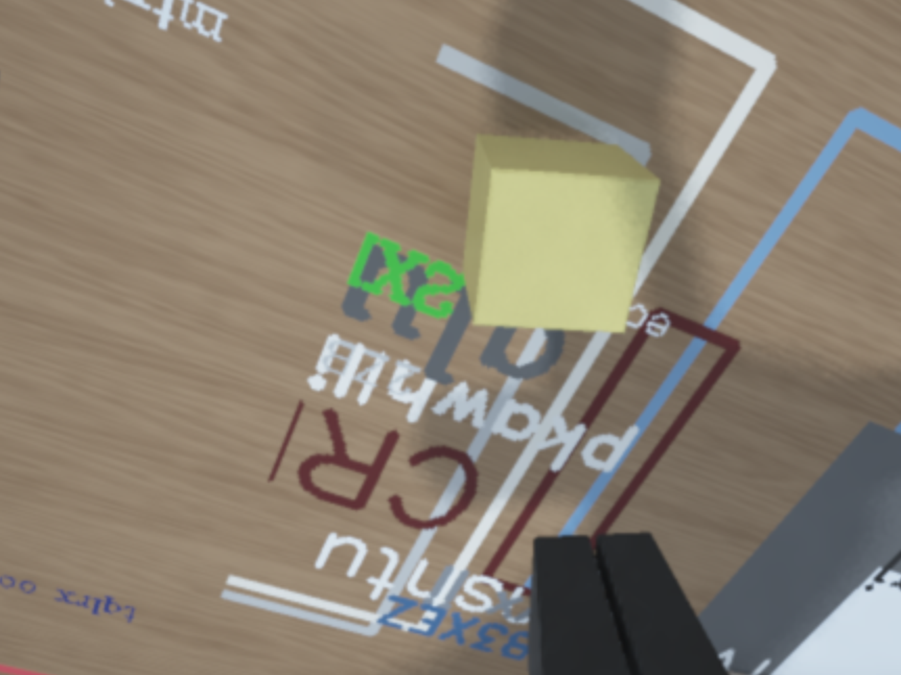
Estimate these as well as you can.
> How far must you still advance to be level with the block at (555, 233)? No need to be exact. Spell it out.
Seventy millimetres
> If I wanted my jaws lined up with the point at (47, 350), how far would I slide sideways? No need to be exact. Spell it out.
One hundred nineteen millimetres left
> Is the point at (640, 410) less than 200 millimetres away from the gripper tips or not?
Yes
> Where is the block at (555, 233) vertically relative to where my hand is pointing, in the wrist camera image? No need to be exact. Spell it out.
Twenty-six millimetres up
